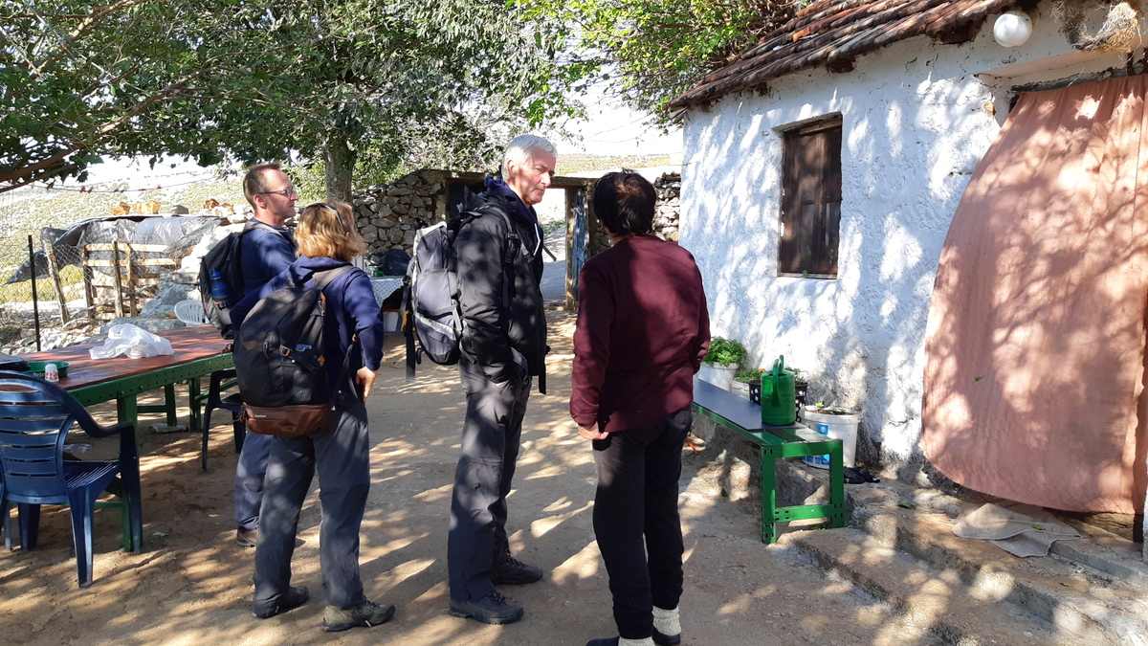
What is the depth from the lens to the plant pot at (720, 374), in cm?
656.2
